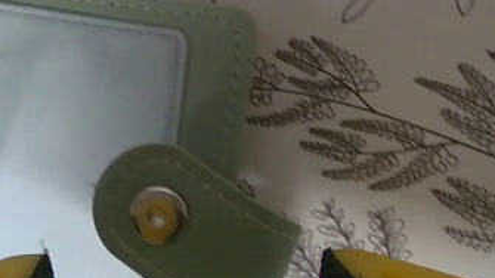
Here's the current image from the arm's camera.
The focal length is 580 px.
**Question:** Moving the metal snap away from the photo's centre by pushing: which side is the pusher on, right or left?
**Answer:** Right

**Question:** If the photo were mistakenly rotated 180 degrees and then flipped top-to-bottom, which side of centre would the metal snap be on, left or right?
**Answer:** Right

